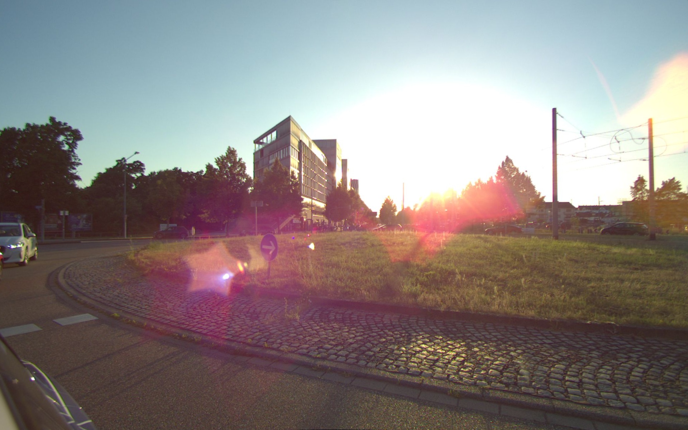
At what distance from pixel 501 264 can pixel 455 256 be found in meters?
1.29

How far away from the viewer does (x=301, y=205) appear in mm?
62145

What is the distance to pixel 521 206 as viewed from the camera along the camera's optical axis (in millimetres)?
68133

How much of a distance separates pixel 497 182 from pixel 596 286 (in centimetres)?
7341

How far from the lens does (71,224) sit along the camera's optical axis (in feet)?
173

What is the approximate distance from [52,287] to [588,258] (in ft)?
46.6

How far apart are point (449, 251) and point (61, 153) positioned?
6182cm

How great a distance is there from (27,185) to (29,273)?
150 feet

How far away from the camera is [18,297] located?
7.34 m

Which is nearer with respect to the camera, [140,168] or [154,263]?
[154,263]

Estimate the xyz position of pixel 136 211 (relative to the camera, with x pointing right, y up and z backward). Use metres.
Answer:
(-33.84, 0.28, -59.91)

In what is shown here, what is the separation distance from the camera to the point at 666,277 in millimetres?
7289

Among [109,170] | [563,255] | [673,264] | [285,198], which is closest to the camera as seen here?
[673,264]

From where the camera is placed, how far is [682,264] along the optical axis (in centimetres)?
918

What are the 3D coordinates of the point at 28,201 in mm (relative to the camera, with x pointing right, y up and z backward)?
(-40437, 1587, -46631)

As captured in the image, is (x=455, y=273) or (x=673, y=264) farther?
(x=673, y=264)

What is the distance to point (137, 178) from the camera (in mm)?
76618

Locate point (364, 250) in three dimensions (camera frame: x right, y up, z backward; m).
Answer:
(0.99, -1.34, -13.31)

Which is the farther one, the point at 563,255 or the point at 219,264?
the point at 563,255

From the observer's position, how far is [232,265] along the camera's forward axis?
9.46m

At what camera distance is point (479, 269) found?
8.20 m

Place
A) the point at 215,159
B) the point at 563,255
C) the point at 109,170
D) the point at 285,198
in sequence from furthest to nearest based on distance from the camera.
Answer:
1. the point at 109,170
2. the point at 285,198
3. the point at 215,159
4. the point at 563,255

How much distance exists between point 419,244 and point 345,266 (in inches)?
300
